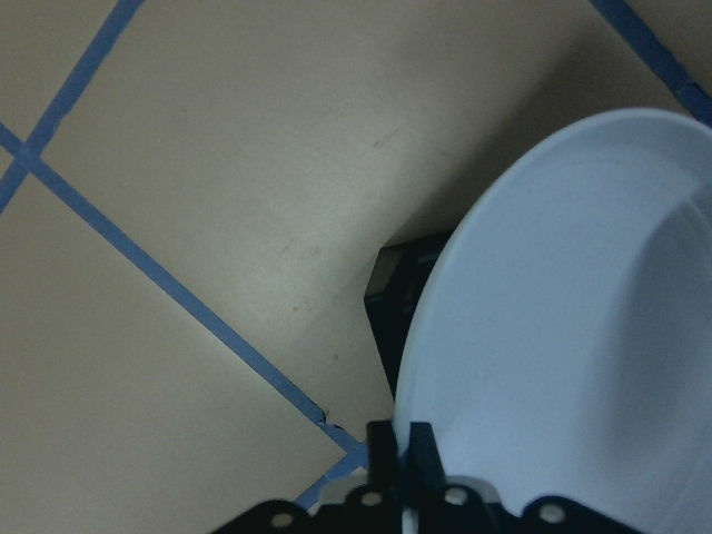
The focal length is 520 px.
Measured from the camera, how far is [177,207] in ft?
0.855

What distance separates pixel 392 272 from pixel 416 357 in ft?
0.136

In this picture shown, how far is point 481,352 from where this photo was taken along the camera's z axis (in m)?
0.196

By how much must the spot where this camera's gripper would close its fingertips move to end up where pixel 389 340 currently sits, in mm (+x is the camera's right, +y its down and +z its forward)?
(-1, -31, 29)

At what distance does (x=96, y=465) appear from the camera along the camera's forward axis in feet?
1.022

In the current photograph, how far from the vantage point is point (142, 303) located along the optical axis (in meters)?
0.278

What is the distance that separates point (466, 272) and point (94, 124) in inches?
7.70

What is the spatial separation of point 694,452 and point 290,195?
21.7 centimetres

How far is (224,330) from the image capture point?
27.6cm

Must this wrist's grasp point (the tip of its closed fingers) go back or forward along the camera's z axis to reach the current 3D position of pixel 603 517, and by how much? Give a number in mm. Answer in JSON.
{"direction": "back", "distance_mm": 56}

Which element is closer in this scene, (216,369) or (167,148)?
(167,148)

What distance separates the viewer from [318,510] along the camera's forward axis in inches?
4.55

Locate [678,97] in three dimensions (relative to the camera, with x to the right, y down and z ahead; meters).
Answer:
(0.137, -0.074, 0.220)

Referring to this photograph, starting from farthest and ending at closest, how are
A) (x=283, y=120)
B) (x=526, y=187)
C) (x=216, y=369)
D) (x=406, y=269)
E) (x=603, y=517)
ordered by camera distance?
(x=216, y=369) > (x=283, y=120) > (x=406, y=269) > (x=526, y=187) > (x=603, y=517)

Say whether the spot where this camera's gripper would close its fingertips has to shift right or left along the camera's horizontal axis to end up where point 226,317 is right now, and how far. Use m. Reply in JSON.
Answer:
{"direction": "left", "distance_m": 0.083}

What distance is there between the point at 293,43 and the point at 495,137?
101mm

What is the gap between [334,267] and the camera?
0.260 meters

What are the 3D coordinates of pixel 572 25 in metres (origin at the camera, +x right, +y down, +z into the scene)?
(0.090, -0.103, 0.217)

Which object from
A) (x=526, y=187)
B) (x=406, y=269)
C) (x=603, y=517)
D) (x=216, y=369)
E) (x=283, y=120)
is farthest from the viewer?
(x=216, y=369)

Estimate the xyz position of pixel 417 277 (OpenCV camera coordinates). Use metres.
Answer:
(0.024, 0.003, 0.213)

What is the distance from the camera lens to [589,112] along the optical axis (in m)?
0.225

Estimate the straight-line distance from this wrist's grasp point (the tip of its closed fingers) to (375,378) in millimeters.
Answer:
114

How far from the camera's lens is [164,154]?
25.4 cm

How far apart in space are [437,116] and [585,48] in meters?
0.067

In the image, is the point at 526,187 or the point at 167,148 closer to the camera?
the point at 526,187

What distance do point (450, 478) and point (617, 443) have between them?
0.447 ft

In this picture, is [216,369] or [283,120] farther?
[216,369]
